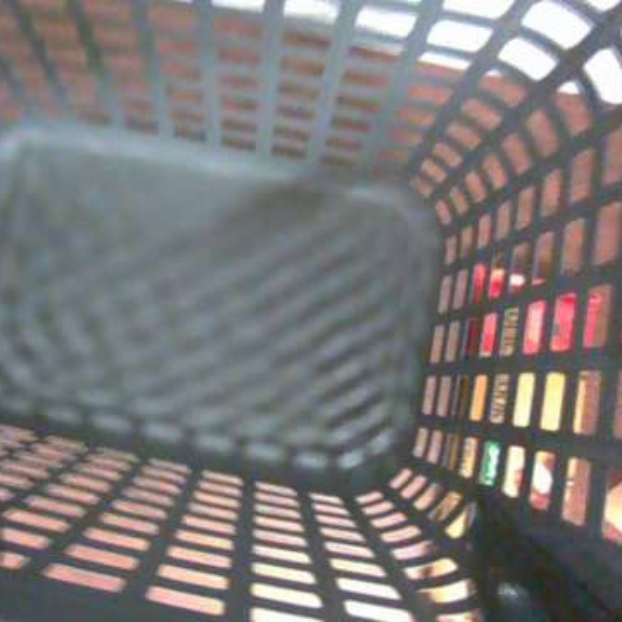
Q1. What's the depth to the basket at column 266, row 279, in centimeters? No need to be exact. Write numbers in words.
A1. Forty-two centimetres.

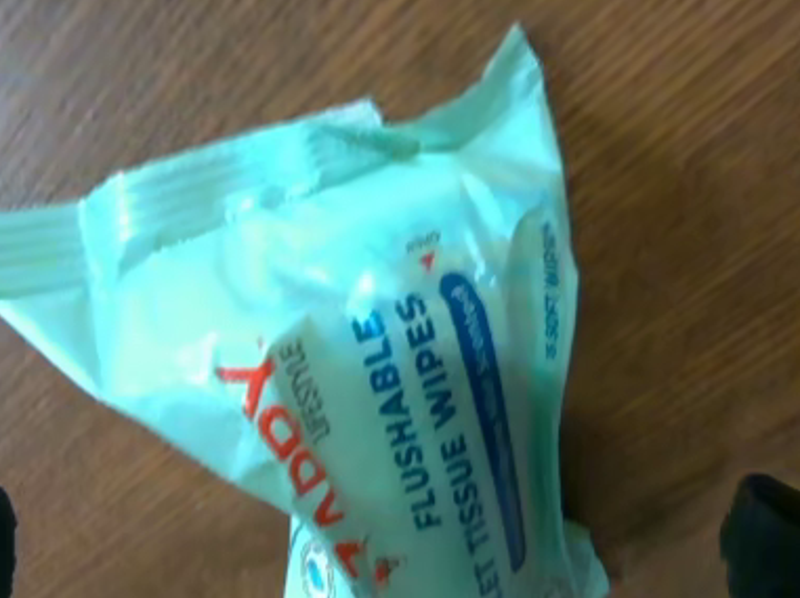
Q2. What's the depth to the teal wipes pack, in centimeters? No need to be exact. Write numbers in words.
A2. Eight centimetres.

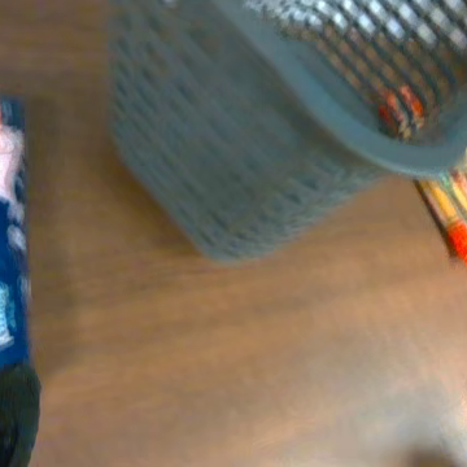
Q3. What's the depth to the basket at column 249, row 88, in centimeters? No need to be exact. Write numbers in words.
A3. Twenty-four centimetres.

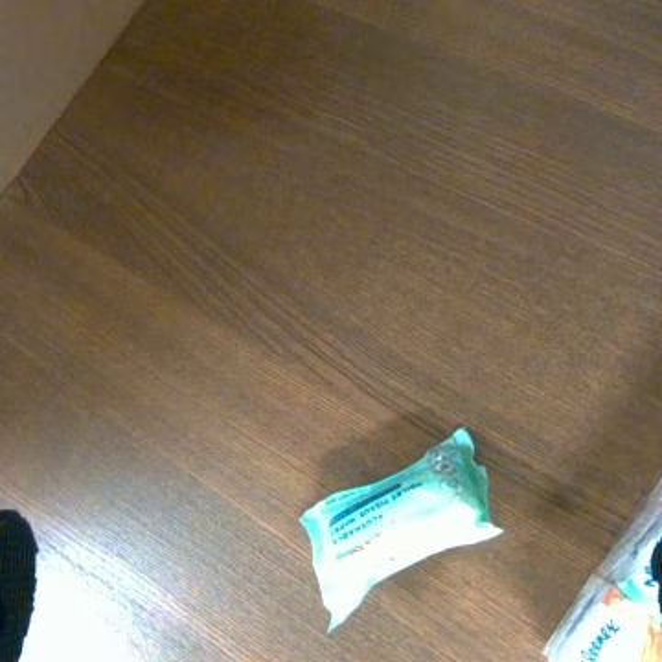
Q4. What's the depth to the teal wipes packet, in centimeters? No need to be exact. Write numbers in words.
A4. Thirty-four centimetres.

